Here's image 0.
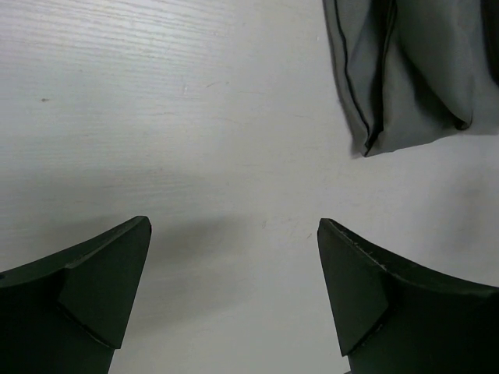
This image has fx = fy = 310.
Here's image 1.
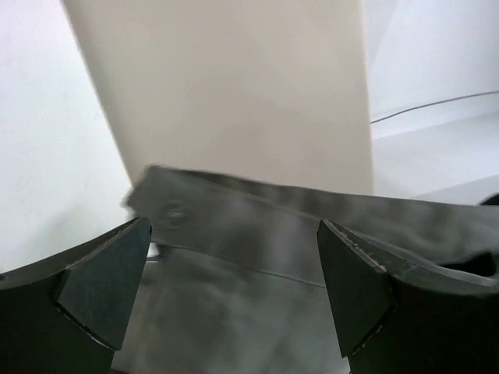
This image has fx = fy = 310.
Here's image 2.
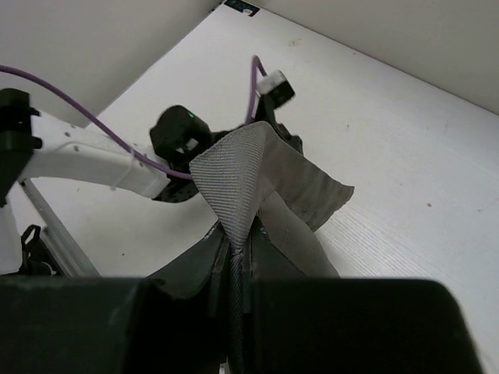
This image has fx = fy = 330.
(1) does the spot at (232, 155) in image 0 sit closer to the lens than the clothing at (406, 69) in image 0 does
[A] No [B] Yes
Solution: B
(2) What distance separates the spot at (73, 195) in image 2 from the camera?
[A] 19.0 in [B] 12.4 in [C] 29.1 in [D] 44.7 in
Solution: C
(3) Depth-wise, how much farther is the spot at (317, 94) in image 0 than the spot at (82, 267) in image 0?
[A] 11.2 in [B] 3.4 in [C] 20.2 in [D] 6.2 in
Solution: D
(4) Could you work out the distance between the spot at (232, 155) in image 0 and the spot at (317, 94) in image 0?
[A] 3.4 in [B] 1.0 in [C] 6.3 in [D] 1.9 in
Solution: A
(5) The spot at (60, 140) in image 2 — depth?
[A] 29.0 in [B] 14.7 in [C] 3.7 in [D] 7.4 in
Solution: B
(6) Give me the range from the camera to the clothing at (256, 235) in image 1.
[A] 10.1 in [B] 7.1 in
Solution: B
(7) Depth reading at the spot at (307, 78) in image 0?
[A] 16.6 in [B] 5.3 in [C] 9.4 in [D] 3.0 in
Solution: C
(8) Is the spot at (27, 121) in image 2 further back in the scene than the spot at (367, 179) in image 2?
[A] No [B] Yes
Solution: A
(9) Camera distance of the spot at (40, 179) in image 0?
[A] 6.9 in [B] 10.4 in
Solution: A
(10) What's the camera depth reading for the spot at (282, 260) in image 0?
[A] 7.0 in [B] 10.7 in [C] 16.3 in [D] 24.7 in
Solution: B
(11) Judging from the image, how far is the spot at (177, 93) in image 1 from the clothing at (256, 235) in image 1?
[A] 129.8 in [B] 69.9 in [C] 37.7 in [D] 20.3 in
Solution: D
